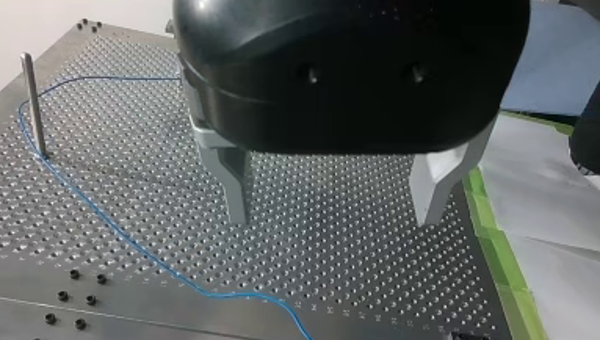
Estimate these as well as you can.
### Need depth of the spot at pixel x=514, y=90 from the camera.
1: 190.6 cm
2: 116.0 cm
2

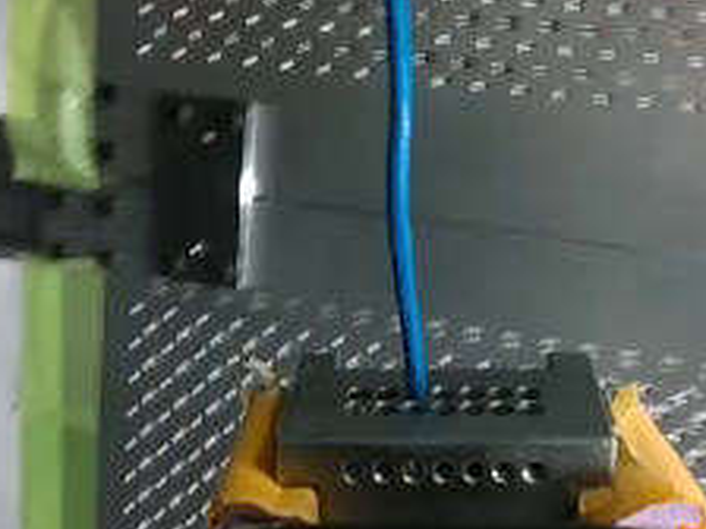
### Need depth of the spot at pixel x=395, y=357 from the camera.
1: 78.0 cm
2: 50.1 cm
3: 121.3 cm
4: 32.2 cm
2

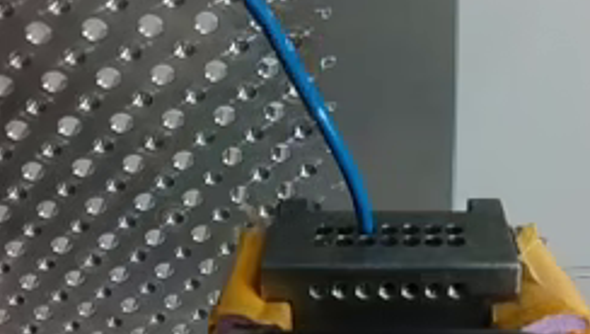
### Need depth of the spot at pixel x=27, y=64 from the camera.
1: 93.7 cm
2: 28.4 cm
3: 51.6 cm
2

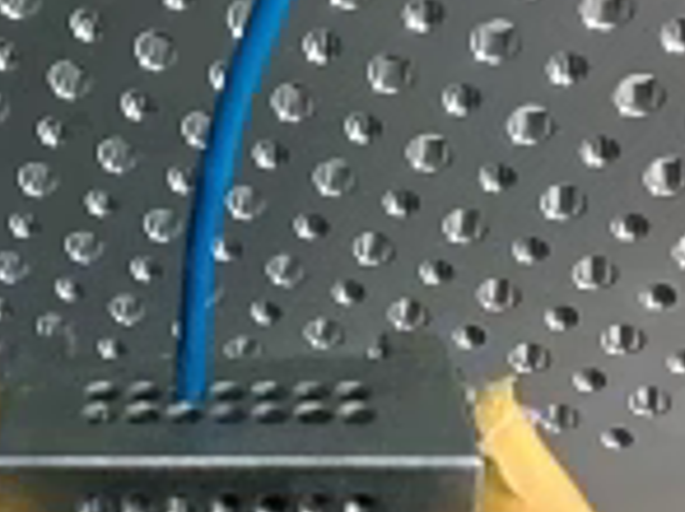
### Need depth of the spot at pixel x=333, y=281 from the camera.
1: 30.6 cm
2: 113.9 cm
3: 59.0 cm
1

